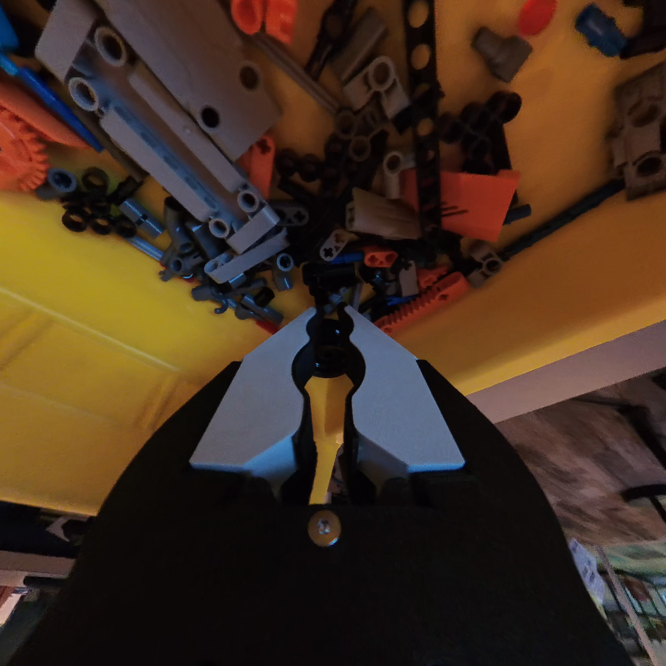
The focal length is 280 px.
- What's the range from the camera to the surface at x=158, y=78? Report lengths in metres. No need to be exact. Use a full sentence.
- The surface at x=158, y=78 appears at a camera distance of 0.08 metres.
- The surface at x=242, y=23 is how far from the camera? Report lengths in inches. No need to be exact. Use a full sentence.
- The estimated depth of the surface at x=242, y=23 from the camera is 3 inches.
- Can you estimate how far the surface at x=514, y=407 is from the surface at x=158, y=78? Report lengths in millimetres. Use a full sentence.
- The surface at x=158, y=78 and the surface at x=514, y=407 sit about 276 millimetres from each other.
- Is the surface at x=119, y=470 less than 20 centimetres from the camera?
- Yep.
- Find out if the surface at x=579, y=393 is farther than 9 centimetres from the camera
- Yep.
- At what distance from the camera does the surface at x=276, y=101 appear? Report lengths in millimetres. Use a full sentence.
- Looking through the camera, the surface at x=276, y=101 is about 87 millimetres away.
